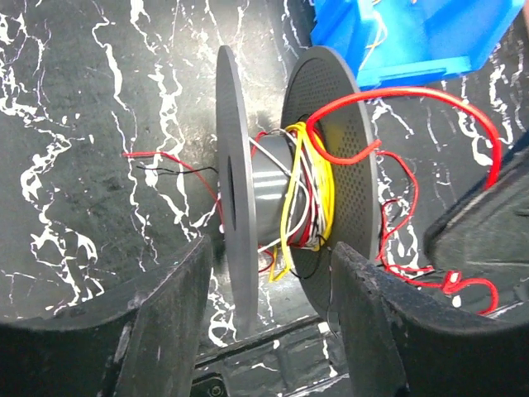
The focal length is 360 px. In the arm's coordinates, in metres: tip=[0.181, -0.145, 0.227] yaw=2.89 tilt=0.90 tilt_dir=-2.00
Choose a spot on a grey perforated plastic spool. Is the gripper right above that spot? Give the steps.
Grey perforated plastic spool: at (321, 82)
Where the gripper would land: (254, 236)
Error right in the image ≈ 0.056 m
Error up in the image ≈ 0.101 m
Image right, in the arm's axes = (cos(yaw), sin(yaw)) = (cos(2.89), sin(2.89)) = (-0.969, 0.249)
Image up, in the arm's axes = (-sin(yaw), cos(yaw)) = (-0.249, -0.969)
Move = error right × image right + error up × image up = 0.056 × (-0.969, 0.249) + 0.101 × (-0.249, -0.969) = (-0.079, -0.084) m
New position = tip + move = (0.181, -0.145) + (-0.079, -0.084) = (0.102, -0.229) m
Length of the move = √((-0.079)² + (-0.084)²) = 0.115 m
Lined up (within 0.02 m)? 0.115 ≥ 0.02, so no
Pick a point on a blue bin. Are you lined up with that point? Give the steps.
Blue bin: at (437, 36)
Where the gripper would land: (254, 236)
Error right in the image ≈ 0.227 m
Error up in the image ≈ 0.199 m
Image right, in the arm's axes = (cos(yaw), sin(yaw)) = (cos(2.89), sin(2.89)) = (-0.969, 0.249)
Image up, in the arm's axes = (-sin(yaw), cos(yaw)) = (-0.249, -0.969)
Move = error right × image right + error up × image up = 0.227 × (-0.969, 0.249) + 0.199 × (-0.249, -0.969) = (-0.270, -0.136) m
New position = tip + move = (0.181, -0.145) + (-0.270, -0.136) = (-0.089, -0.281) m
Length of the move = √((-0.270)² + (-0.136)²) = 0.302 m
Lined up (within 0.02 m)? 0.302 ≥ 0.02, so no
